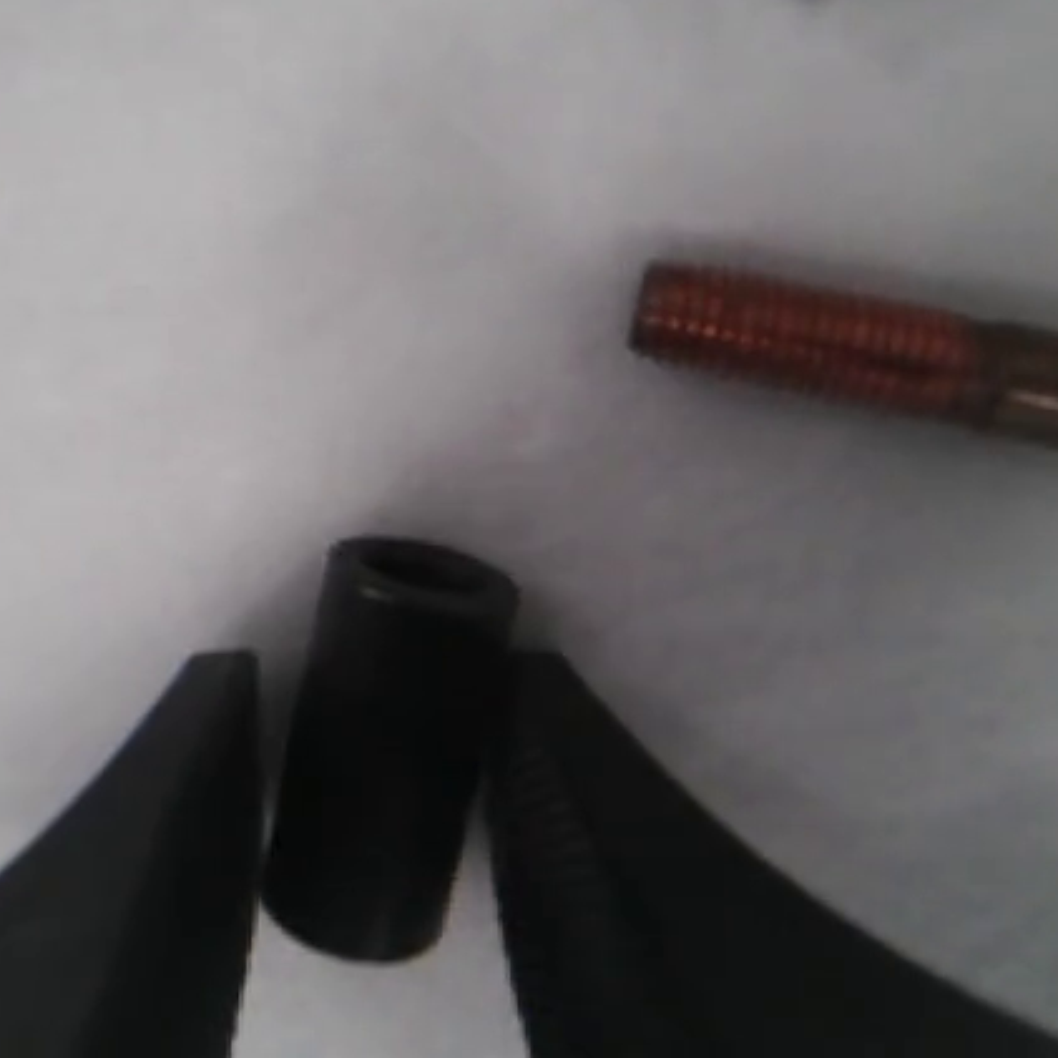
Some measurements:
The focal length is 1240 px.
Let me know whether the black sleeve exceeds 4 cm in width. Yes or no?
=> No.
Measure the black sleeve for me, longest side. Answer in cm. Reply in plain English.
=> Tip to tip, the black sleeve measures about 3.7 cm.
